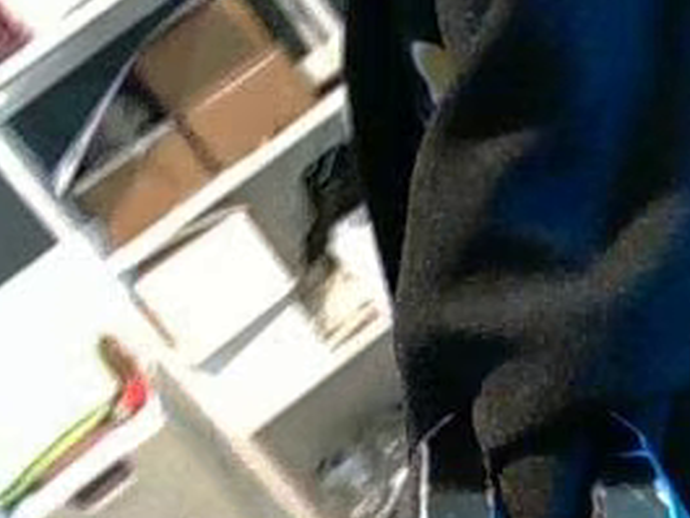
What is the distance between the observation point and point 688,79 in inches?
4.50

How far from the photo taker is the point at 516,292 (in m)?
0.100

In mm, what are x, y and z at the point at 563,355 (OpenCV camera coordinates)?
(20, 9, 94)

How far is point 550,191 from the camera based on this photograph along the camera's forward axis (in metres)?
0.103

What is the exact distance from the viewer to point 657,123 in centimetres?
11.2

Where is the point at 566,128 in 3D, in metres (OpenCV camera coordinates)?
(0.022, -0.013, 0.105)

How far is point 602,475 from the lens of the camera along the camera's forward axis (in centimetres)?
8.5

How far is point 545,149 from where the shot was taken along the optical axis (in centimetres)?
10.4

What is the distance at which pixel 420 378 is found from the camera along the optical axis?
10.4 cm

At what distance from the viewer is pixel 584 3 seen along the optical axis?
110mm

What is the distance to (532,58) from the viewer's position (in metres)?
0.106
